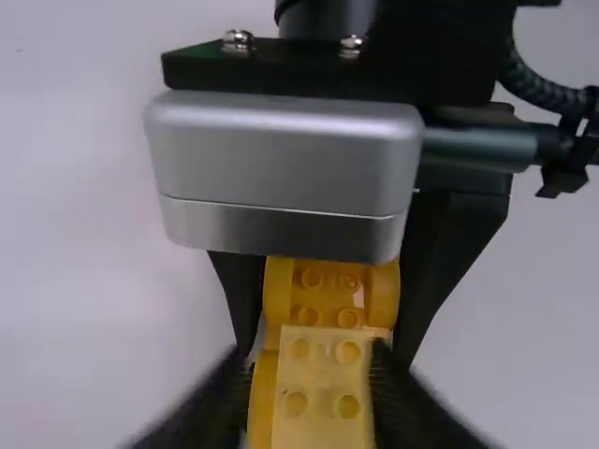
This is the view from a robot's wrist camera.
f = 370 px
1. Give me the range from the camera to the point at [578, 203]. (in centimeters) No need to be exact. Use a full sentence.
The point at [578, 203] is at a depth of 20 centimeters.
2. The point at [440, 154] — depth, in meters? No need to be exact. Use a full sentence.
From the viewpoint of this photo, the point at [440, 154] is 0.10 meters away.
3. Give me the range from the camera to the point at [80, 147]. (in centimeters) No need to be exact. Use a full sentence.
The distance between the lens and the point at [80, 147] is 21 centimeters.
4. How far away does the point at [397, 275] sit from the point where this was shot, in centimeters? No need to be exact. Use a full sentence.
Relative to the camera, the point at [397, 275] sits at a depth of 14 centimeters.
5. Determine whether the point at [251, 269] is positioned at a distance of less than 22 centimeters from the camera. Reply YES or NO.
YES
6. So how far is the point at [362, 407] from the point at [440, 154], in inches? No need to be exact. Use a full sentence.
The vector from the point at [362, 407] to the point at [440, 154] has a length of 3 inches.
